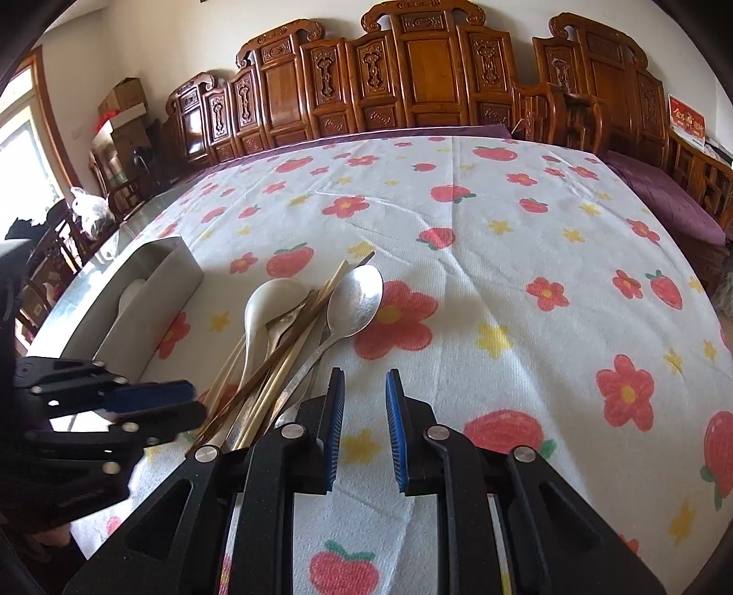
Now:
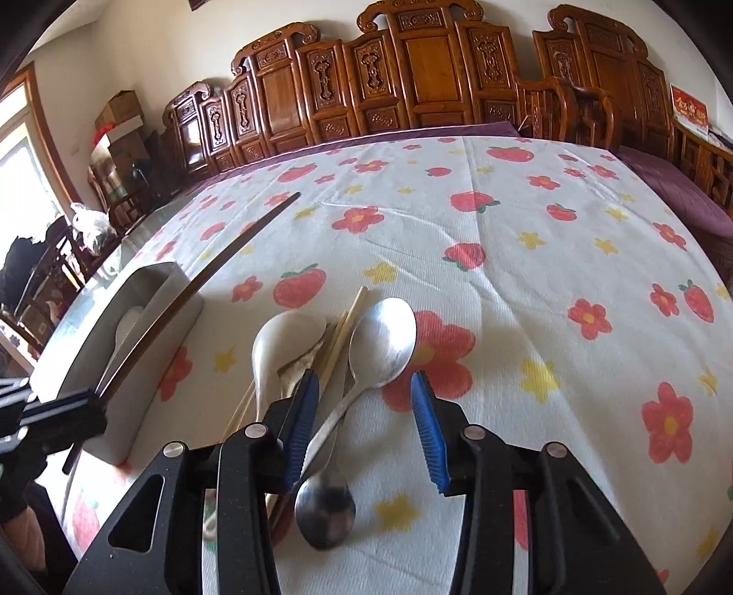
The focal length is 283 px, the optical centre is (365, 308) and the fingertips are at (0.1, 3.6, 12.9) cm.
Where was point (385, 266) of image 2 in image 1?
[365, 245]
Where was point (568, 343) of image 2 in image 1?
[523, 312]
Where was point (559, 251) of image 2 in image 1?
[526, 237]
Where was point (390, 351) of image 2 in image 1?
[361, 308]
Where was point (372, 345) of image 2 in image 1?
[346, 305]
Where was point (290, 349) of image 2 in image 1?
[277, 308]
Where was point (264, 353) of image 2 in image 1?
[254, 311]
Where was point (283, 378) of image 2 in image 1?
[271, 331]
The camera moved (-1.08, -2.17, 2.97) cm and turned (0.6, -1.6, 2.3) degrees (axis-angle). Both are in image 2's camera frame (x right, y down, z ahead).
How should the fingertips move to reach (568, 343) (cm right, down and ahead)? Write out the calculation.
Match in image 1: (523, 312)
Lens distortion: too large to triangulate
Estimated depth ≈ 14.1 cm
Right of the camera ≈ 12.6 cm
Down from the camera ≈ 2.1 cm
Offset = (right, down, depth) − fingertips = (12.6, 2.1, 14.1) − (0.1, 3.6, 12.9) = (12.5, -1.5, 1.2) cm
If I closed now, would that point be between the fingertips? no
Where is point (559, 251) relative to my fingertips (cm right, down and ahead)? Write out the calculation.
Match in image 1: (526, 237)
Lens distortion: too large to triangulate
Estimated depth ≈ 19.3 cm
Right of the camera ≈ 16.3 cm
Down from the camera ≈ -4.8 cm
Offset = (right, down, depth) − fingertips = (16.3, -4.8, 19.3) − (0.1, 3.6, 12.9) = (16.2, -8.4, 6.4) cm
If I closed now, would that point be between the fingertips? no
